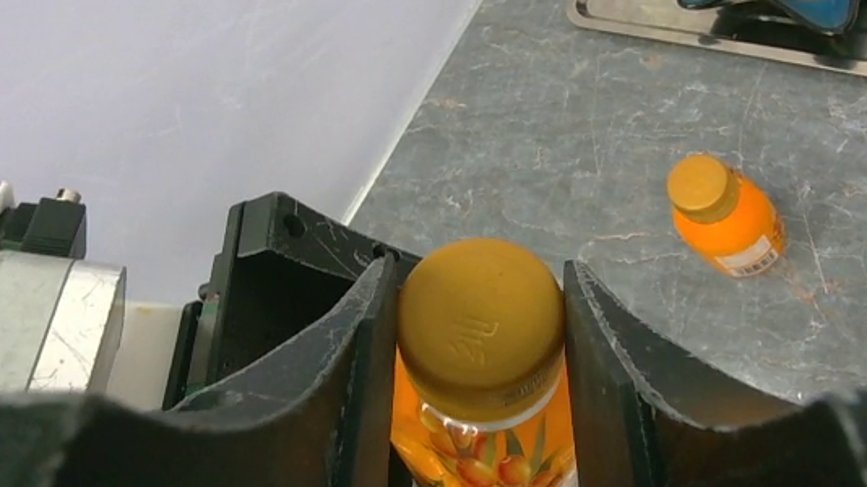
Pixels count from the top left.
<question>To slide the orange bottle at [726, 218] to the nearest side edge of the photo, which way should it move, left or right?
[a] right
[b] left</question>
<answer>a</answer>
<question>Should a gripper that must stay clear of the orange bottle at [726, 218] avoid moving right from the cap at [481, 323], as seen by the camera?
[a] no
[b] yes</question>
<answer>b</answer>
<question>With a depth crop keeping only points closer than some threshold, which of the cap at [481, 323] or the orange bottle at [726, 218] could be kept while the other is removed?
[a] the cap
[b] the orange bottle</question>
<answer>a</answer>
